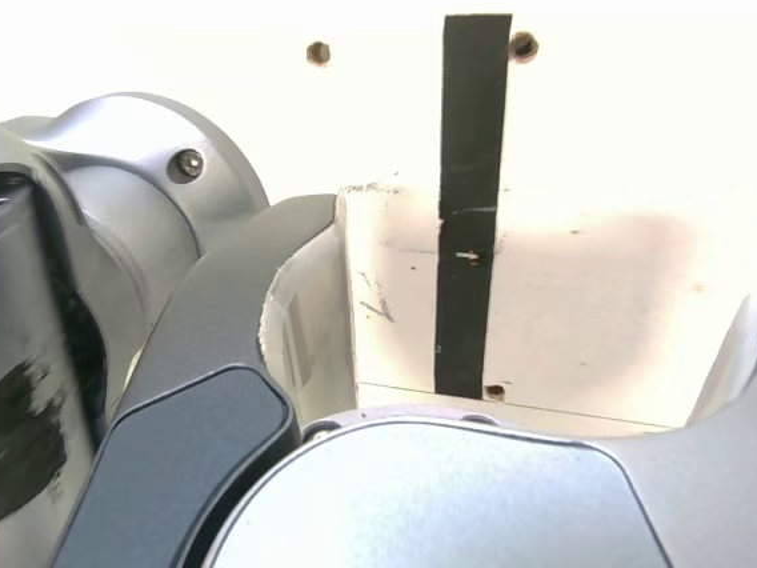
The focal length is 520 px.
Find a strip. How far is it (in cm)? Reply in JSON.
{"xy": [468, 183], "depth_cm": 17.8}
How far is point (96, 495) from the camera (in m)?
0.061
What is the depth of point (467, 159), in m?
0.175
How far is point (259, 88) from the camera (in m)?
0.182
